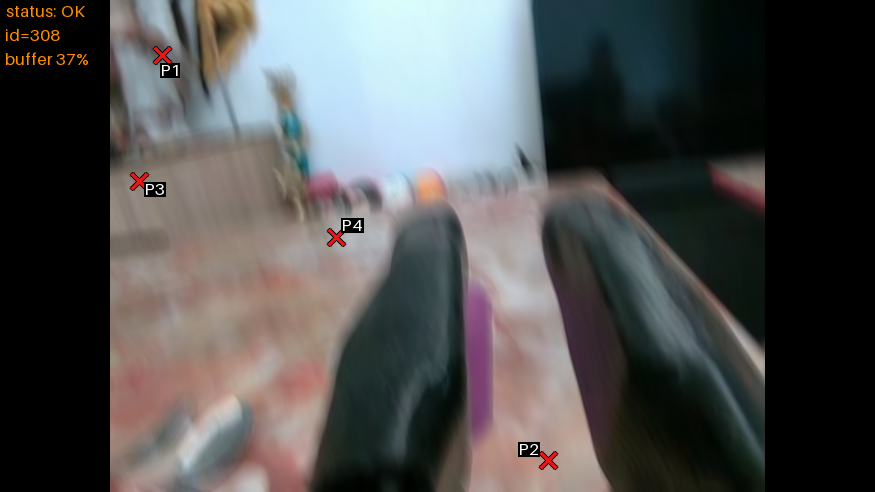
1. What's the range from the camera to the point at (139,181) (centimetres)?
106.1cm
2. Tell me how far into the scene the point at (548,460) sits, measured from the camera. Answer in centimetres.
27.6cm
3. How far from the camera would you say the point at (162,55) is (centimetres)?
140.7cm
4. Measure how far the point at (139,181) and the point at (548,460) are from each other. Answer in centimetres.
108.7cm
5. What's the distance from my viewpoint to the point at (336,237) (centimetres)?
82.5cm
